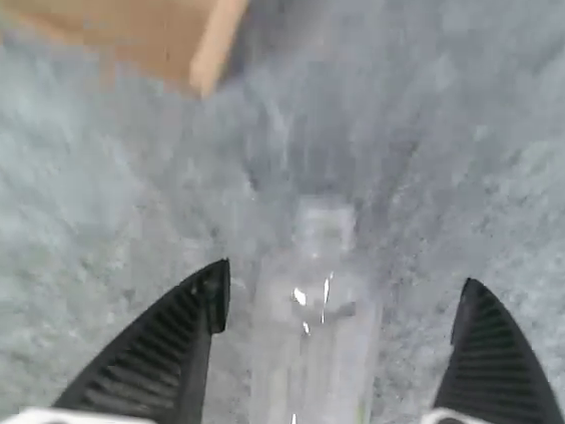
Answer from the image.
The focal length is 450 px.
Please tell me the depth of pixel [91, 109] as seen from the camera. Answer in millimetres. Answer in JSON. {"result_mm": 142}
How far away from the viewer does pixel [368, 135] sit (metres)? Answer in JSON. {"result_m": 0.157}
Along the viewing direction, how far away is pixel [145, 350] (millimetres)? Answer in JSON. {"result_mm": 96}
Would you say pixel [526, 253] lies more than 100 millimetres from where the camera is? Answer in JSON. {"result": true}
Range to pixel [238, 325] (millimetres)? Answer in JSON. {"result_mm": 167}
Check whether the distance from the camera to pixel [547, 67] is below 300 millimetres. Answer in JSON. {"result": true}
